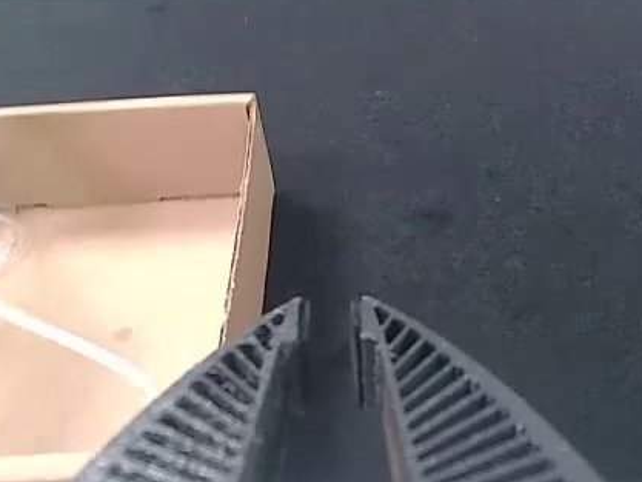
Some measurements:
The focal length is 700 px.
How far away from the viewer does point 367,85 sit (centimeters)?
About 31.9 cm.
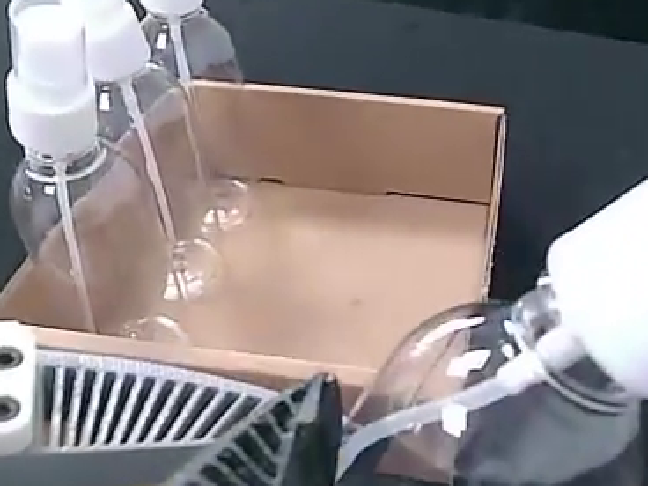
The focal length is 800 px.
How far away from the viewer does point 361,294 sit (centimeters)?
About 33.1 cm.
